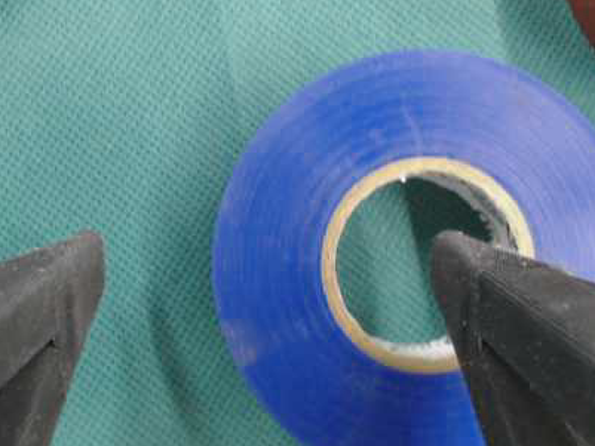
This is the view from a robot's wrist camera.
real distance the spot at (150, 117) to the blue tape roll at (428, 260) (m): 0.06
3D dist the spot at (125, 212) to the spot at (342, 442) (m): 0.06
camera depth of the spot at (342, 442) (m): 0.16
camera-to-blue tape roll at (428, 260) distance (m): 0.18
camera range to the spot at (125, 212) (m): 0.18
